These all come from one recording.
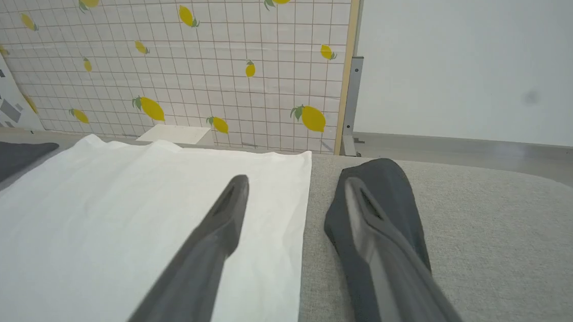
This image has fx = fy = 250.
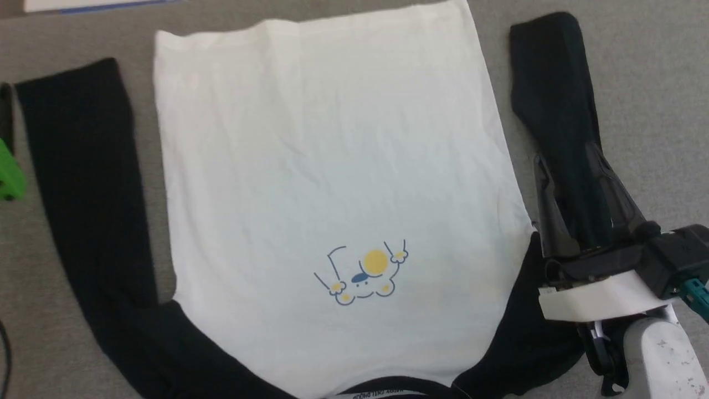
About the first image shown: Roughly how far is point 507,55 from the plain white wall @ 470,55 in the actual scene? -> 0.117 metres.
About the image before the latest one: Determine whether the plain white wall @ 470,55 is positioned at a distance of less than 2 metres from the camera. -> Yes.
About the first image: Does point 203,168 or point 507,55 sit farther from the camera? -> Point 507,55.
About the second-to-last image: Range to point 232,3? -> 0.696 metres.
